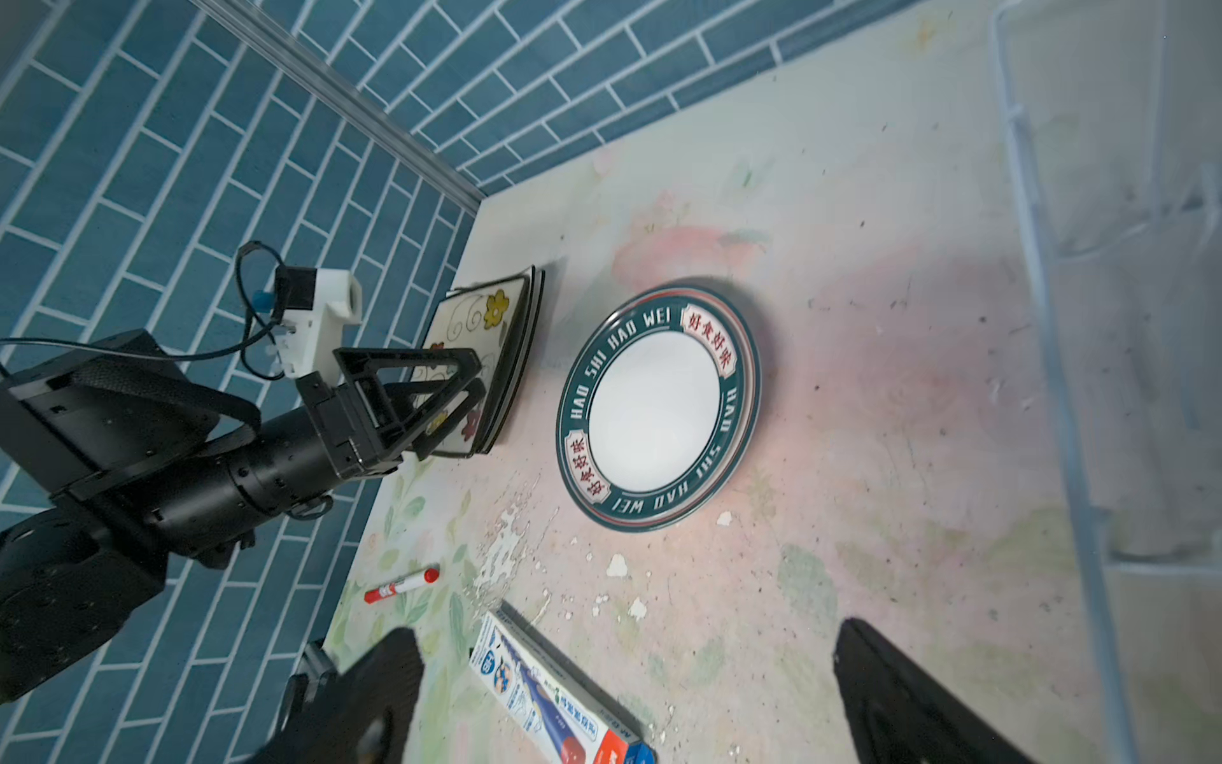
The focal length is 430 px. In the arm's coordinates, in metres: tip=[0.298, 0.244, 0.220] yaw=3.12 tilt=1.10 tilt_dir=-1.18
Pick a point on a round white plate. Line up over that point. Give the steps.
Round white plate: at (654, 409)
Where the gripper would land: (849, 642)
Gap right in the picture ≈ -0.118 m
Gap up in the picture ≈ 0.171 m
Picture right, in the arm's axes = (cos(yaw), sin(yaw)) = (cos(3.12), sin(3.12)) = (-1.000, 0.022)
Picture up, in the arm's axes = (-sin(yaw), cos(yaw)) = (-0.022, -1.000)
Move = gap right × picture right + gap up × picture up = -0.118 × (-1.000, 0.022) + 0.171 × (-0.022, -1.000) = (0.114, -0.174) m
Target = tip + move = (0.298, 0.244) + (0.114, -0.174) = (0.412, 0.070) m
Distance to move = √(0.114² + (-0.174)²) = 0.208 m
Lined up before the move (within 0.02 m)? 0.208 ≥ 0.02, so no
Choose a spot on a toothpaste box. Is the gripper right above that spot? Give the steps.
Toothpaste box: at (555, 701)
Where the gripper would land: (849, 642)
Gap right in the picture ≈ -0.216 m
Gap up in the picture ≈ -0.036 m
Picture right, in the arm's axes = (cos(yaw), sin(yaw)) = (cos(3.12), sin(3.12)) = (-1.000, 0.022)
Picture up, in the arm's axes = (-sin(yaw), cos(yaw)) = (-0.022, -1.000)
Move = gap right × picture right + gap up × picture up = -0.216 × (-1.000, 0.022) + (-0.036) × (-0.022, -1.000) = (0.217, 0.031) m
Target = tip + move = (0.298, 0.244) + (0.217, 0.031) = (0.515, 0.275) m
Distance to move = √(0.217² + 0.031²) = 0.219 m
Lined up (within 0.02 m)? 0.219 ≥ 0.02, so no
